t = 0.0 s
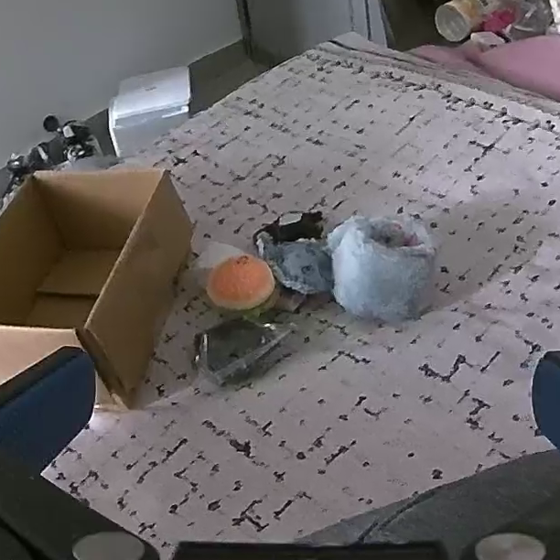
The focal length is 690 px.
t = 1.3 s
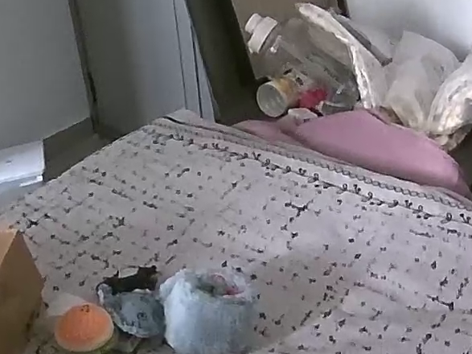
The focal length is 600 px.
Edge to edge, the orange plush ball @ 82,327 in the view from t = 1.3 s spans 56 mm.
